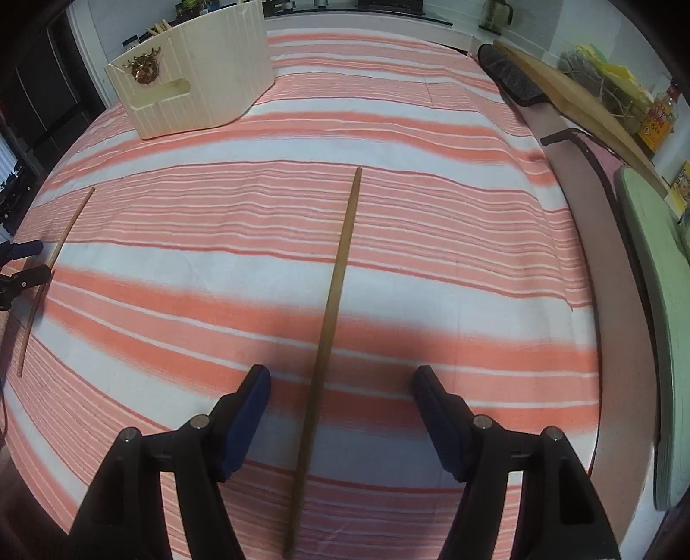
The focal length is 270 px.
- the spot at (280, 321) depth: 13.0 cm.
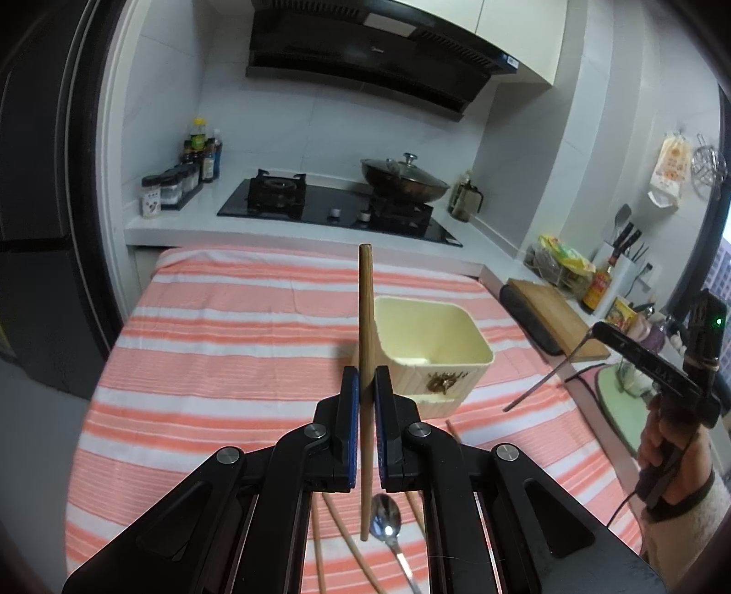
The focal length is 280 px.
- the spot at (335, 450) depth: 7.0 cm.
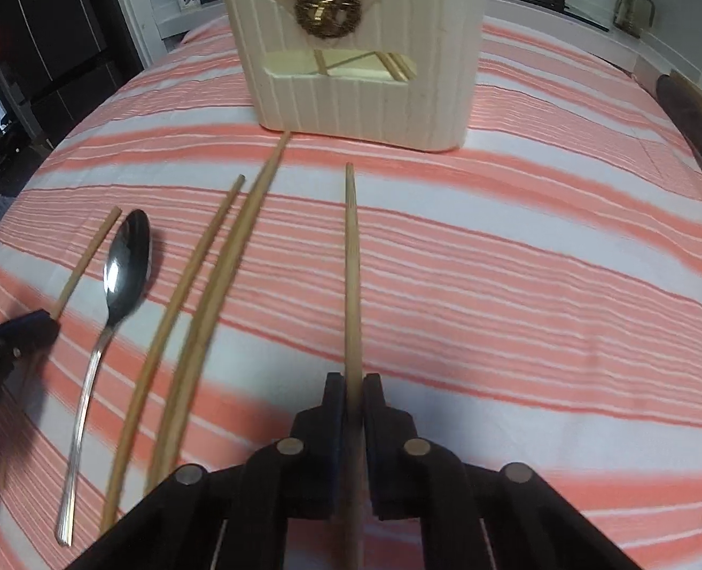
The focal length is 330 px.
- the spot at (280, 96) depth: 19.1 cm.
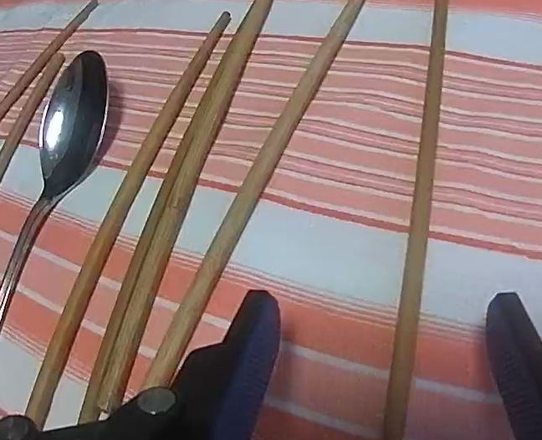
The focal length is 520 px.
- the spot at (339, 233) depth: 16.2 cm.
